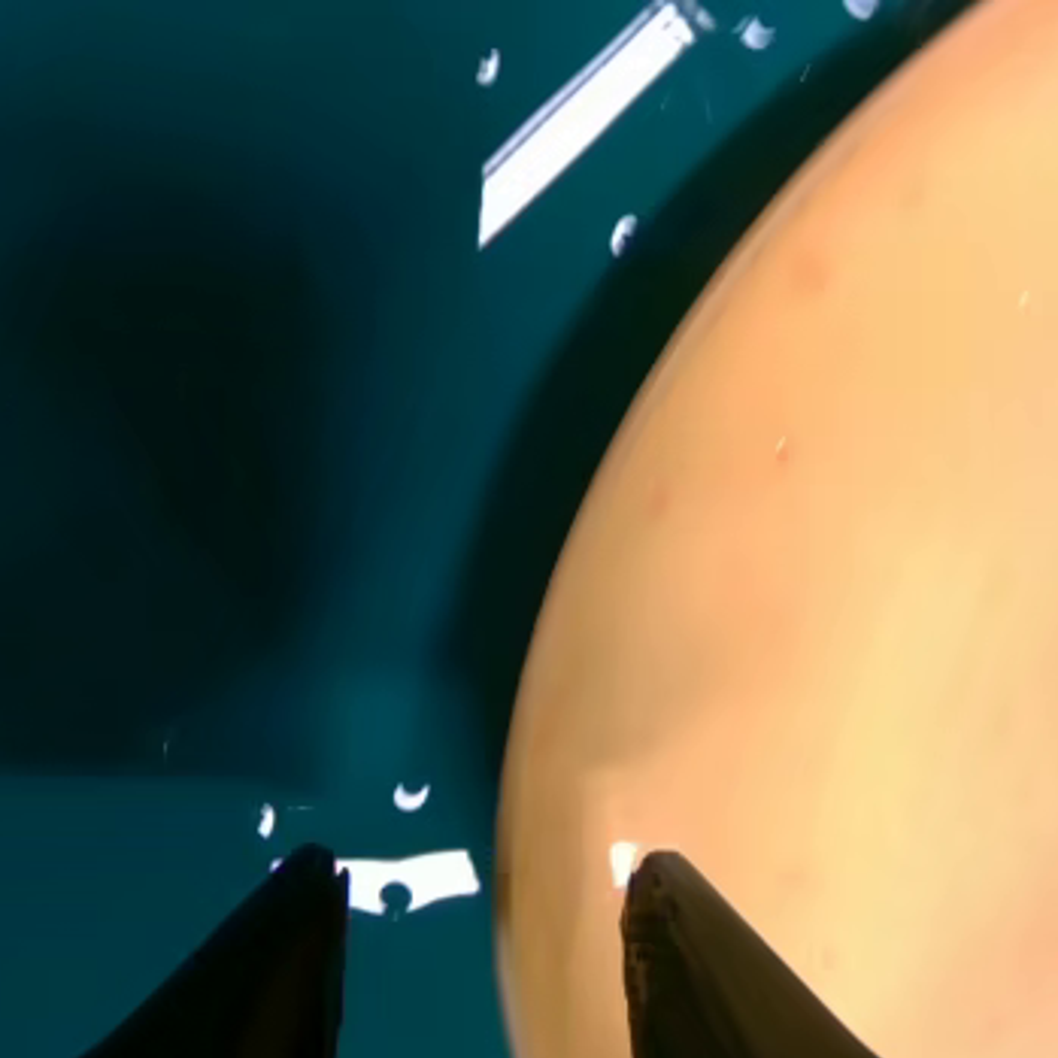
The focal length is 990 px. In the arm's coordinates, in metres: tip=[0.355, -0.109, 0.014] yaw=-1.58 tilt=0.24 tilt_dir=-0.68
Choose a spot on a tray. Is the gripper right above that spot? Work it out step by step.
Tray: at (971, 577)
Going straight down, the gripper lands at: (455, 804)
Gap right in the picture ≈ 0.062 m
Gap up in the picture ≈ 0.024 m
Picture right, in the arm's axes = (cos(yaw), sin(yaw)) = (cos(-1.58), sin(-1.58)) = (-0.009, -1.000)
Picture up, in the arm's axes = (-sin(yaw), cos(yaw)) = (1.000, -0.009)
Move = gap right · picture right + gap up · picture up = 0.062 · (-0.009, -1.000) + 0.024 · (1.000, -0.009) = (0.023, -0.062) m
New position = tip + move = (0.355, -0.109) + (0.023, -0.062) = (0.378, -0.171) m
Distance to move = √(0.023² + (-0.062)²) = 0.066 m
Lined up (within 0.02 m)? 0.066 ≥ 0.02, so no
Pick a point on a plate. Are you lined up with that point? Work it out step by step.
Plate: at (971, 456)
Going straight down, the gripper lands at: (455, 804)
Gap right in the picture ≈ 0.060 m
Gap up in the picture ≈ 0.039 m
Picture right, in the arm's axes = (cos(yaw), sin(yaw)) = (cos(-1.58), sin(-1.58)) = (-0.009, -1.000)
Picture up, in the arm's axes = (-sin(yaw), cos(yaw)) = (1.000, -0.009)
Move = gap right · picture right + gap up · picture up = 0.060 · (-0.009, -1.000) + 0.039 · (1.000, -0.009) = (0.038, -0.060) m
New position = tip + move = (0.355, -0.109) + (0.038, -0.060) = (0.393, -0.169) m
Distance to move = √(0.038² + (-0.060)²) = 0.071 m
Lined up (within 0.02 m)? 0.071 ≥ 0.02, so no
